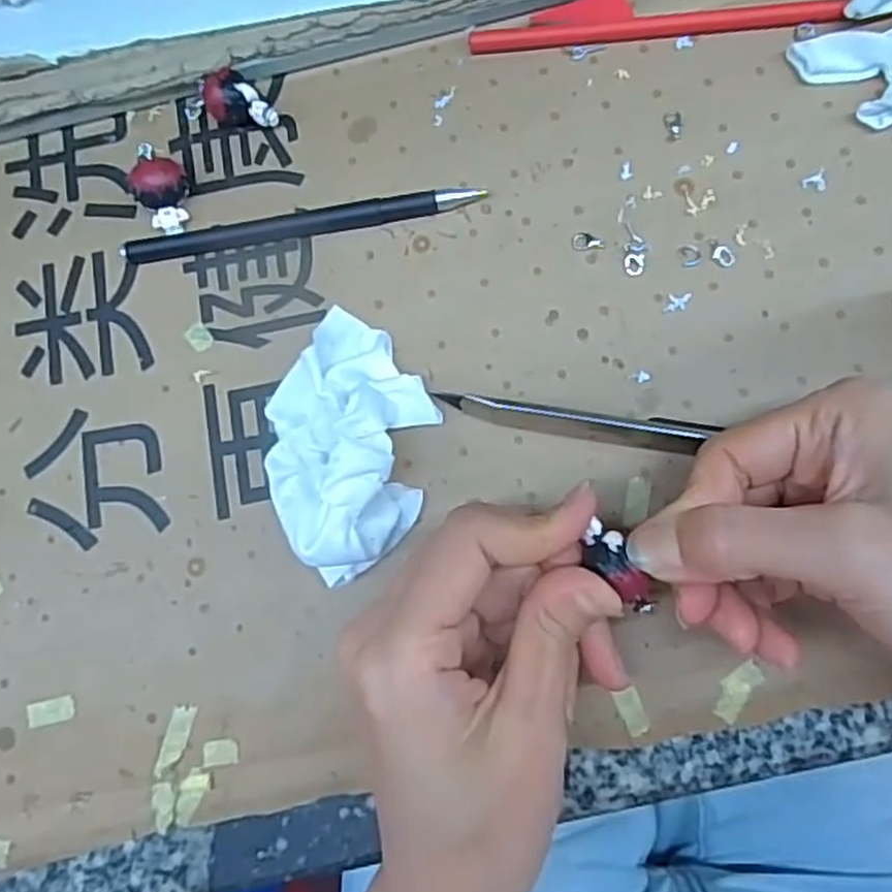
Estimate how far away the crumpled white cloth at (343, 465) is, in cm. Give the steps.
Edges: (340, 307), (340, 586)
Physical size across the line of sight ≈ 9.4 cm
Size in pixels = 586 - 307 = 279 px
Focal length ≈ 780 px
Depth = focal length · physical size / size in pixels = 780 · 9.4 / 279 = 26.3 cm
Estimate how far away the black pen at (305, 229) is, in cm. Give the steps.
Edges: (122, 253), (488, 193)
Physical size across the line of sight ≈ 14.0 cm
Size in pixels = √((488 - 122)² + (253 - 193)²) = 371 px
Depth = focal length · physical size / size in pixels = 780 · 14.0 / 371 = 29.4 cm
